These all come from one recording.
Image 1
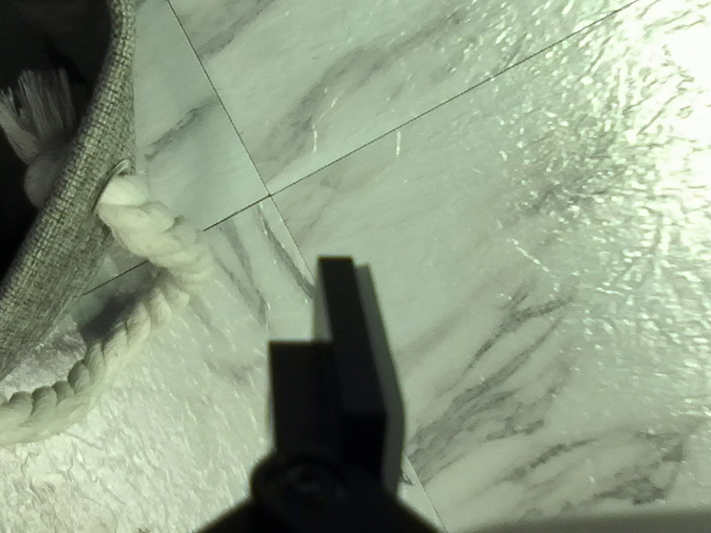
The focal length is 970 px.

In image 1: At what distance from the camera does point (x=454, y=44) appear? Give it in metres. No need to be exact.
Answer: 0.37 metres.
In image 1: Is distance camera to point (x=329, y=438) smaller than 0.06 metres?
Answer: No.
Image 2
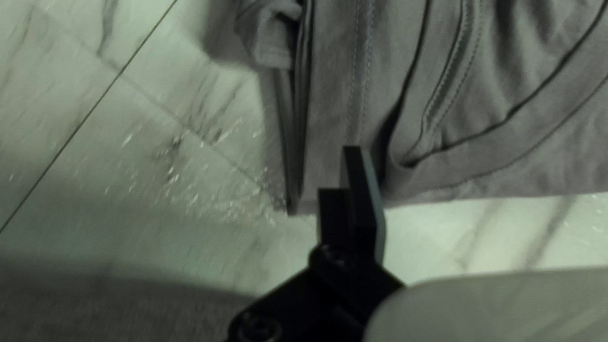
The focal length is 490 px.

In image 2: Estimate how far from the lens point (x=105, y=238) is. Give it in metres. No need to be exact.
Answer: 0.25 metres.
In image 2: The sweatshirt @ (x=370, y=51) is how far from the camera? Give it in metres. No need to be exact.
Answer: 0.21 metres.
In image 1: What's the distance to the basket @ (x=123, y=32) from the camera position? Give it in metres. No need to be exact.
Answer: 0.25 metres.
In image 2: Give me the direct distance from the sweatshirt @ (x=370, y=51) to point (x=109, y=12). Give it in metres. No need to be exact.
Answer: 0.12 metres.
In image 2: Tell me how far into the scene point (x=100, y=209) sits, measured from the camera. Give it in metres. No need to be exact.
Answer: 0.25 metres.
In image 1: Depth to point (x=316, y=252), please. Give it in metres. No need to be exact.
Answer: 0.38 metres.
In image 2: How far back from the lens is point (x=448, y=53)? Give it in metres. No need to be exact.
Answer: 0.22 metres.
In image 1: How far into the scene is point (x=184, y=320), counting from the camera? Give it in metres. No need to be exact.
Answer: 0.38 metres.
